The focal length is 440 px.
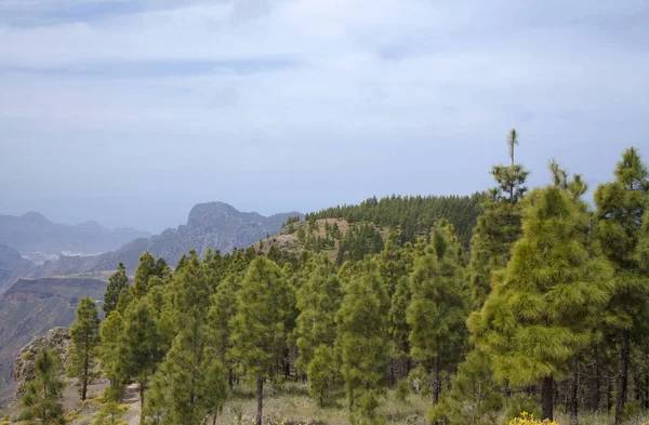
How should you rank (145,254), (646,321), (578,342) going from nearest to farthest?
(578,342) < (646,321) < (145,254)

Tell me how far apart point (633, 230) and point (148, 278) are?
5690cm

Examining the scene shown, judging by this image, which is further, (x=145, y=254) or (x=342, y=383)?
(x=145, y=254)

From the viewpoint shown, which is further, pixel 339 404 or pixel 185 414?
pixel 339 404

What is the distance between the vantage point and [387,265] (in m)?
41.6

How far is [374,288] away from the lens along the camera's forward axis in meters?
27.9

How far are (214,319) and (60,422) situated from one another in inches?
521

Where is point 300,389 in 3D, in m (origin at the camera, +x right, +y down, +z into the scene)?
(-2.22, 16.21, 39.81)

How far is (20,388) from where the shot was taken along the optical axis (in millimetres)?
54250

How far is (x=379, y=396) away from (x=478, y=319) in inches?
694

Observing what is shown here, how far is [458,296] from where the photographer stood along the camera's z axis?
878 inches

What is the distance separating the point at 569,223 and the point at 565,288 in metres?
2.07

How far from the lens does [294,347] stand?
44625 millimetres

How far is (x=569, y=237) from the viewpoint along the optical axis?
13.9 meters

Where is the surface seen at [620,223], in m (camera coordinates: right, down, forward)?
(12.75, 0.47, 18.78)

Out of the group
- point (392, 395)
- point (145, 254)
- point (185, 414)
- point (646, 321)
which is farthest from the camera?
point (145, 254)

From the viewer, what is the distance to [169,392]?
22.7 meters

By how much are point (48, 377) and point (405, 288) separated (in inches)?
983

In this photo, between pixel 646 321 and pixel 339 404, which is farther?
pixel 339 404

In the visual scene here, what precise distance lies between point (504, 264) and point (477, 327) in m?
10.3

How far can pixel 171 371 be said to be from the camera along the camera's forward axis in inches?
933

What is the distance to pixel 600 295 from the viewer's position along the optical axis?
13.0 metres

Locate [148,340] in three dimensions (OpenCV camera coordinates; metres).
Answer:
(-13.26, 9.63, 32.88)
